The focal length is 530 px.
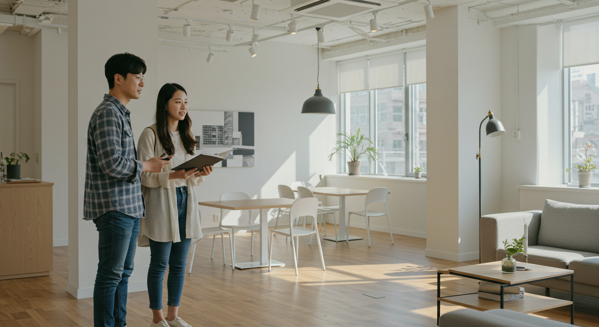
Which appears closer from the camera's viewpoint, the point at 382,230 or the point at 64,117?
the point at 64,117

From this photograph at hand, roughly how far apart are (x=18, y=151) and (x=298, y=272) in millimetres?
4516

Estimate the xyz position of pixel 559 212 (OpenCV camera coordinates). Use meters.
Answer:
(2.36, 0.44, 4.77)

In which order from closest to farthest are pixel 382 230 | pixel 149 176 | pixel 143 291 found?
1. pixel 149 176
2. pixel 143 291
3. pixel 382 230

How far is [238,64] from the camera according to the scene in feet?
27.0

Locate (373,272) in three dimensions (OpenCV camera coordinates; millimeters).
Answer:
(748, 1106, 5328)

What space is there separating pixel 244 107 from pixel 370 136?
7.13 ft

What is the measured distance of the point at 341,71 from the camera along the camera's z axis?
923 centimetres

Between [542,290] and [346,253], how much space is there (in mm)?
2367

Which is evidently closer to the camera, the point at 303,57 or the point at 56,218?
the point at 56,218

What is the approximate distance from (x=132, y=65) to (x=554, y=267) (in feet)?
11.4

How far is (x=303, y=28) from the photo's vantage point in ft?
23.3

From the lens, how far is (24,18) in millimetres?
6352

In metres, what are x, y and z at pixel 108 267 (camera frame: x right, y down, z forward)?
(-0.90, 0.49, 2.48)

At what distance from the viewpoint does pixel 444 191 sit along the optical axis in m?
6.00

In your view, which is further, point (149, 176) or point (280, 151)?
point (280, 151)

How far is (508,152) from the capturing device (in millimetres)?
6270

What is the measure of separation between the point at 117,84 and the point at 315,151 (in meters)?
6.63

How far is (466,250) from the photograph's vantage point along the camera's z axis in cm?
593

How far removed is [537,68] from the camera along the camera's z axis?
19.9ft

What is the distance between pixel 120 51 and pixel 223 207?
1868 millimetres

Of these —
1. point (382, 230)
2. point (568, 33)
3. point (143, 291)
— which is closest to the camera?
point (143, 291)

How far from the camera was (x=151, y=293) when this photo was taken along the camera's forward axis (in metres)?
3.04
